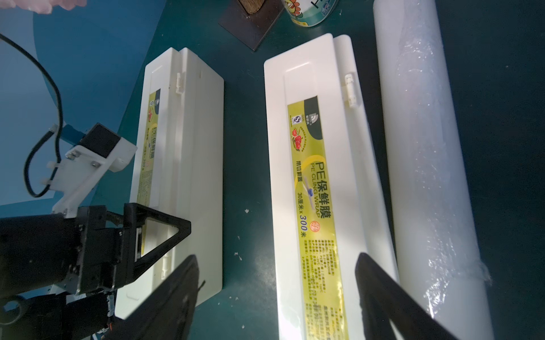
[request] What is the current distance between the fingertips and the whitish plastic wrap roll at (x=443, y=273)? Answer in inches.
[reply] 5.3 inches
